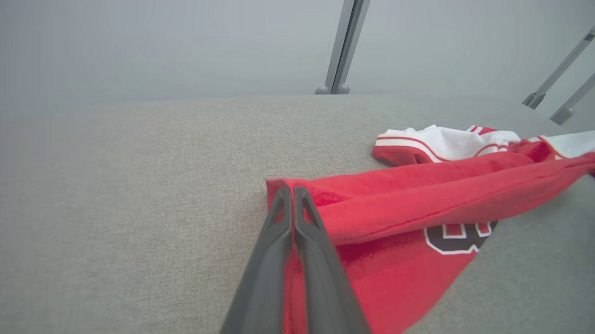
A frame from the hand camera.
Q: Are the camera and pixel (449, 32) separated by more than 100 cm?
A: no
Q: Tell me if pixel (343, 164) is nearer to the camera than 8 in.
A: no
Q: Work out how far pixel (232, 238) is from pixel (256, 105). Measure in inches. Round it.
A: 9 in
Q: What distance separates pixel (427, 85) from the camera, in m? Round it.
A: 0.80 m
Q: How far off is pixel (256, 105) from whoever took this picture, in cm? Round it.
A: 35 cm
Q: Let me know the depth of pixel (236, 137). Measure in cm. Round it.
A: 27 cm
